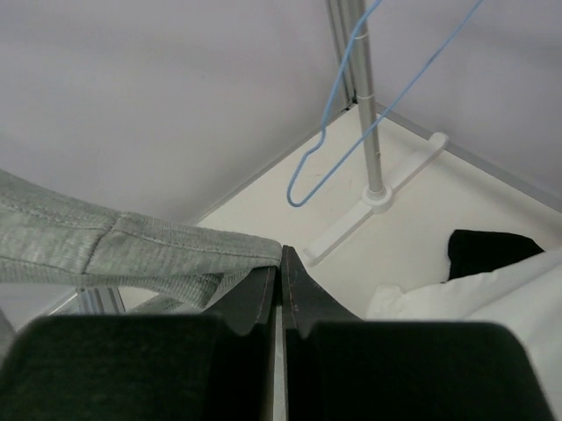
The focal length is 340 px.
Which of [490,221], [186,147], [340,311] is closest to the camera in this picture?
[340,311]

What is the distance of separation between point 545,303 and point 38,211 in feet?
1.508

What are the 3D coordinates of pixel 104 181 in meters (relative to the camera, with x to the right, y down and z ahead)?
(-0.346, -0.064, 0.663)

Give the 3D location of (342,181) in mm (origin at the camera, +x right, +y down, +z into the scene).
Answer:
(125, -71, 718)

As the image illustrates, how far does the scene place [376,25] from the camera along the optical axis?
2.146ft

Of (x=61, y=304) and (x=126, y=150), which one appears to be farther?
(x=61, y=304)

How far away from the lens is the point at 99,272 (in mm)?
107

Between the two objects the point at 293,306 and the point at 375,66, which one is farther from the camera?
the point at 375,66

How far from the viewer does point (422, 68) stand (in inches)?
24.57

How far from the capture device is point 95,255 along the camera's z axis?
0.106m

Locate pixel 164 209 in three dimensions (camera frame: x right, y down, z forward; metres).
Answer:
(-0.268, -0.013, 0.780)

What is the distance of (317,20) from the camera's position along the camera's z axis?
71.2 centimetres

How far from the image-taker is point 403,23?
59.5 cm

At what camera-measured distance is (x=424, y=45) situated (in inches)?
23.16

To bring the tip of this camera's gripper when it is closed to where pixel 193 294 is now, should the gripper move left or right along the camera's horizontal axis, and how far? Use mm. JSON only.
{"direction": "left", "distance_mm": 31}

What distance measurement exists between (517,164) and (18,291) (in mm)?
985

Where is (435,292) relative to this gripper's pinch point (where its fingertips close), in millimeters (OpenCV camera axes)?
(235, 100, 368)

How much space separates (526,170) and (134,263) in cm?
66.0

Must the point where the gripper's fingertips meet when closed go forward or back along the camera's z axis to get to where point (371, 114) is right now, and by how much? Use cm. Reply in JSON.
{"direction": "forward", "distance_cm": 32.7}

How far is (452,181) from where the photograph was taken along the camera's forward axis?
0.638 metres

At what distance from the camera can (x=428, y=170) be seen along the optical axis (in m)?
0.666

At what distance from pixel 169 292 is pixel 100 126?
0.581 metres

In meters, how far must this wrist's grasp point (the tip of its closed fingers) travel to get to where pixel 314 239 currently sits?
0.510

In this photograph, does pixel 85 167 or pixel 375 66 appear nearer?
pixel 85 167

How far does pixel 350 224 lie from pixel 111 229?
550mm

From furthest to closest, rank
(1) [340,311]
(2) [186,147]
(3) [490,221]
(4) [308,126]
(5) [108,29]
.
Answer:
(4) [308,126] > (2) [186,147] > (3) [490,221] > (5) [108,29] > (1) [340,311]

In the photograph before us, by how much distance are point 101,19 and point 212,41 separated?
18.4 centimetres
